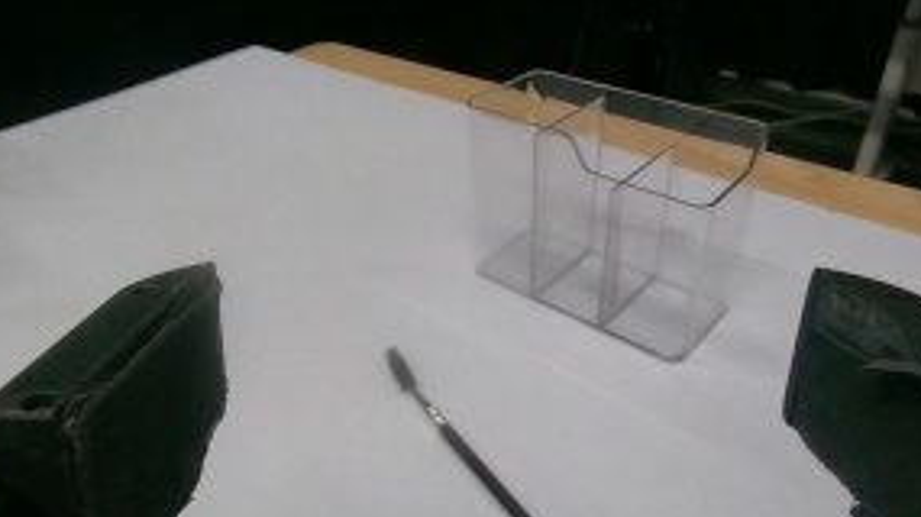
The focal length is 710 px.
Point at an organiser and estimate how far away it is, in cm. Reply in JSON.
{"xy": [660, 218], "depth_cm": 29.7}
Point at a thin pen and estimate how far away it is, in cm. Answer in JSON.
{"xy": [399, 369], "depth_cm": 33.6}
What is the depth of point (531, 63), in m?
1.885
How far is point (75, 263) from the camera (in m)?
0.433
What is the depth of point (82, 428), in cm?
6.5
